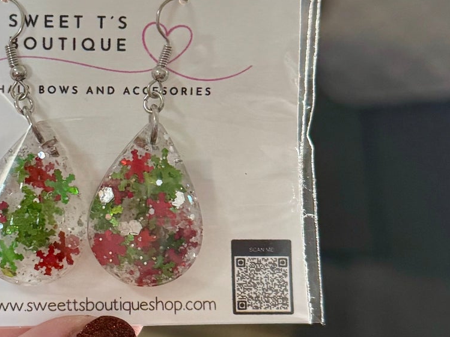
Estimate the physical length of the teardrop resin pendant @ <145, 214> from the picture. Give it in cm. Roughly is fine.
3 centimetres

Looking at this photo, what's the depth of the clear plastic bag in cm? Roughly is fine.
27 centimetres

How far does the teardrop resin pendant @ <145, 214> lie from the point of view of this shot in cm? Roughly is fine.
26 centimetres

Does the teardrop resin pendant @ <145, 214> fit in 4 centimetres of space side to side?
Yes

